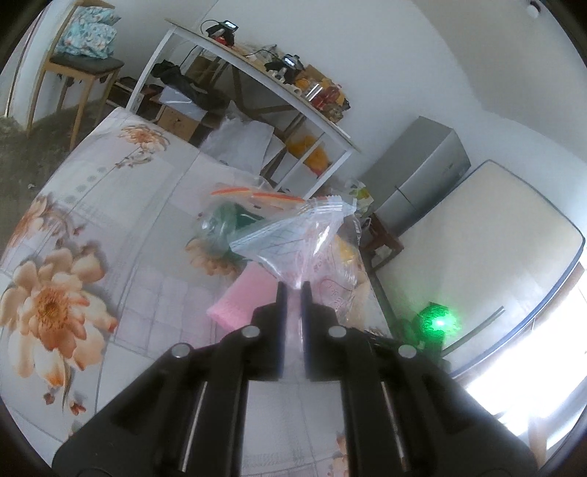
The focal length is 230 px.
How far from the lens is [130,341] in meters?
0.129

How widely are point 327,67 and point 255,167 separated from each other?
4.385 ft

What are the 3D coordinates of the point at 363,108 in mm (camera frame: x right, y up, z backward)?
(719, 1398, -2073)

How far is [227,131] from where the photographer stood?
1.281 meters

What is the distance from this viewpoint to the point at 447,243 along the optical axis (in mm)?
1879

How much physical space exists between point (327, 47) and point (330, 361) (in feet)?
8.175

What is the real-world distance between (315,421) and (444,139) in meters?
2.434

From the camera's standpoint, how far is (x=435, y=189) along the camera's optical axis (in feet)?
6.861

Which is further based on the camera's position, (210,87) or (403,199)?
(403,199)

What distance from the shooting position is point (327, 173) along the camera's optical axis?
3.659 feet

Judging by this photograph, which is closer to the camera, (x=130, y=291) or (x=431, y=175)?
(x=130, y=291)

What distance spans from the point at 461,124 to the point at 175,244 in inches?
134.26

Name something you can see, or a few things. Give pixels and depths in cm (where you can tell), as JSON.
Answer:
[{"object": "wooden chair", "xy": [81, 70]}, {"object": "white-framed table", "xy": [257, 77]}, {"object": "grey cabinet", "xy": [422, 165], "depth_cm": 189.7}, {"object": "green-printed packet", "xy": [220, 224], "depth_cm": 24.2}, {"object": "clear zip-top plastic bag", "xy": [294, 235]}]

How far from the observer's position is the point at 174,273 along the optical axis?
206 millimetres

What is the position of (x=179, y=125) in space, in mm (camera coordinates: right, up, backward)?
(-670, 643, -1055)

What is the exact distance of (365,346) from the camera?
0.070 meters

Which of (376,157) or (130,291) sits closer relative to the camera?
(130,291)

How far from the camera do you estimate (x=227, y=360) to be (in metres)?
0.065
